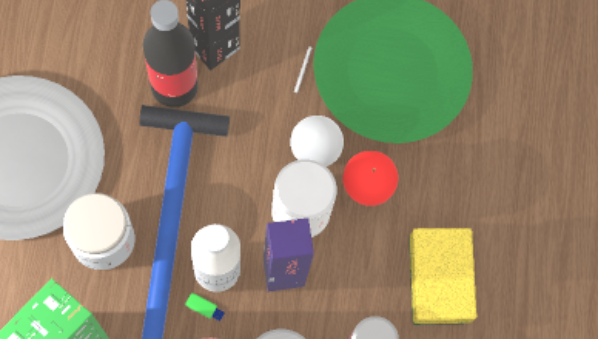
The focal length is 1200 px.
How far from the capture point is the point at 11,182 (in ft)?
4.954

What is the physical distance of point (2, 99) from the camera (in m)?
1.532

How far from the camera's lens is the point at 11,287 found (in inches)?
58.17

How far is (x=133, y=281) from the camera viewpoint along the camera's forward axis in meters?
1.487

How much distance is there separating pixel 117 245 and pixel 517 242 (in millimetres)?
502

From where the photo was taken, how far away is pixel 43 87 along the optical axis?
1.535m

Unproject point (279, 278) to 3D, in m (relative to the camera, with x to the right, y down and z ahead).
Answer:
(-0.022, 0.128, 1.416)

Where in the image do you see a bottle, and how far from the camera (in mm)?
[216, 258], 1352 mm

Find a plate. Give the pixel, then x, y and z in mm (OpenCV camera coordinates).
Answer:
[14,156], at (-351, -16, 1520)

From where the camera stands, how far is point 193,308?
57.96 inches

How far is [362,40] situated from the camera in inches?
62.51

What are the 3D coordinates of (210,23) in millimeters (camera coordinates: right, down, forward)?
(-104, -172, 1427)

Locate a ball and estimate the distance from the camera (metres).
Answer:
[316,140], 1.480 metres

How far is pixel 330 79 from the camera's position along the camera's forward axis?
1.561 m
